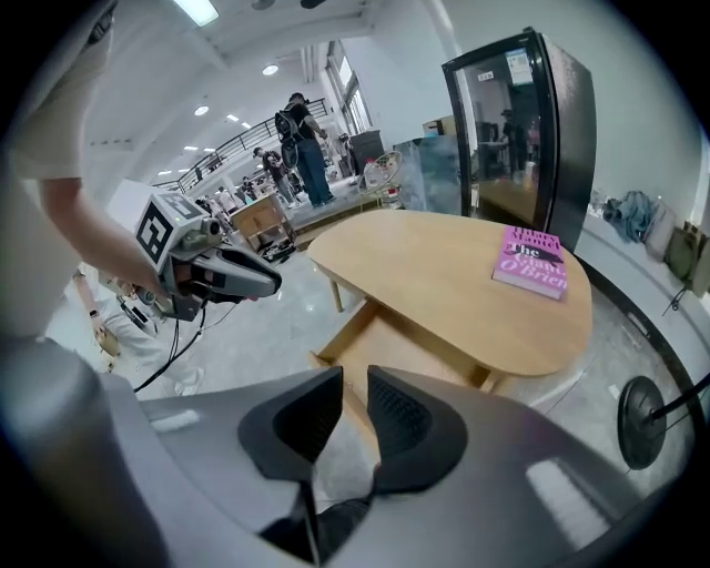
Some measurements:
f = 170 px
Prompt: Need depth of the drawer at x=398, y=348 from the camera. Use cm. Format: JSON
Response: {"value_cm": 39.3}

